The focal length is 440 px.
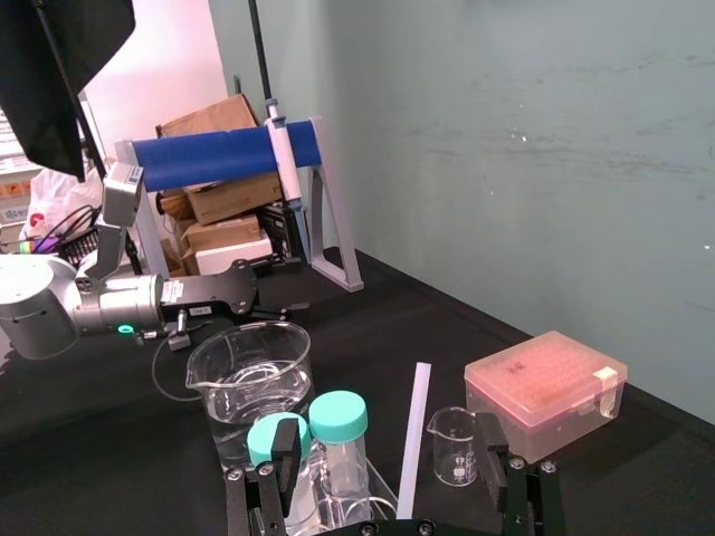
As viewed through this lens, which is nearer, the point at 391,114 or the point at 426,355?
the point at 426,355

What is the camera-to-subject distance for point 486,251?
969mm

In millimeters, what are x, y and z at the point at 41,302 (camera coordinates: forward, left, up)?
(401, 294, -25)

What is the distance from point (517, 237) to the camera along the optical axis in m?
0.878

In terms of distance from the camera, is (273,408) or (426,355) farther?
(426,355)

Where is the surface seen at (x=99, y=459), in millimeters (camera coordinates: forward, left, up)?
(410, 246, -174)

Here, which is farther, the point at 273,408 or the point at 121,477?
the point at 121,477

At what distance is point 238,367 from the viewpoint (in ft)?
1.209

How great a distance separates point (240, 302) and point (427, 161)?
2.447 ft

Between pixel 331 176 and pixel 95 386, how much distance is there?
425 millimetres

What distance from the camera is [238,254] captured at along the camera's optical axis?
1755 millimetres

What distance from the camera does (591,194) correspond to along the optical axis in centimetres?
71.4

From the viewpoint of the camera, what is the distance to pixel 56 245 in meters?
1.120

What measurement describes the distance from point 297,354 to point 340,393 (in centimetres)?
10.3

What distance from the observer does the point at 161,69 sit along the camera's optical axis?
7.234 ft

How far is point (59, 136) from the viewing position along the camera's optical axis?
1.053m

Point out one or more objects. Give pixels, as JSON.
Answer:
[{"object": "rod", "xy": [416, 436]}]

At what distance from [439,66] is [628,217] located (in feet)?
1.674
